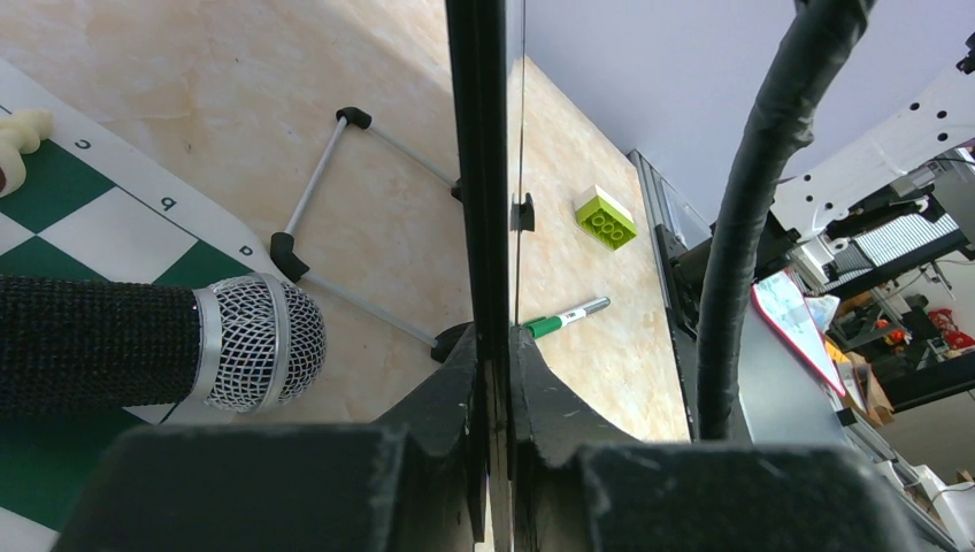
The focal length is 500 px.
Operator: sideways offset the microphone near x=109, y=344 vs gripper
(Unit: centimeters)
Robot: 11.0 cm left.
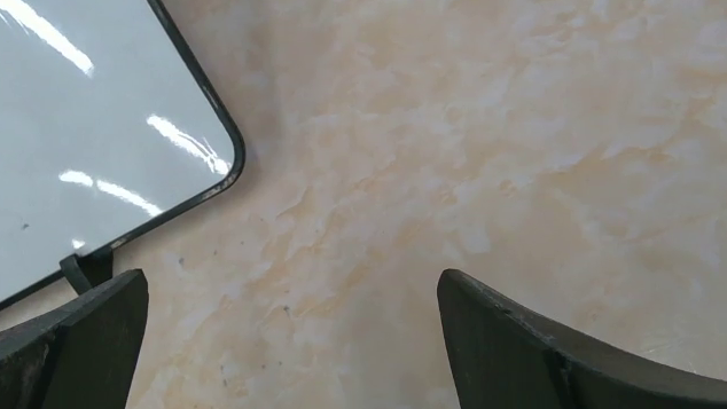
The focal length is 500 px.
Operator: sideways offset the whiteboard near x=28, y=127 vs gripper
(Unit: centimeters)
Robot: 15.8 cm left.
